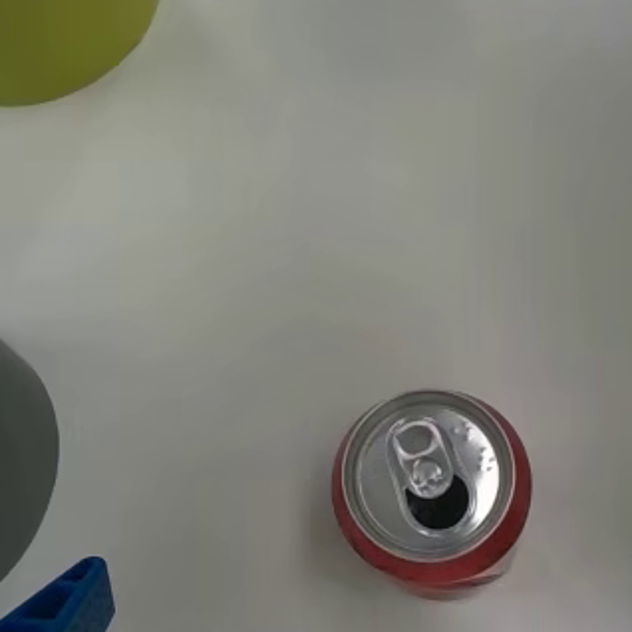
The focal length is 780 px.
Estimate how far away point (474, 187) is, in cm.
42.6
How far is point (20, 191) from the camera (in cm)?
44.8
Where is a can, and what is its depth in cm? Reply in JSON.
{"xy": [434, 495], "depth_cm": 24.5}
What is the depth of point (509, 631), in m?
0.344
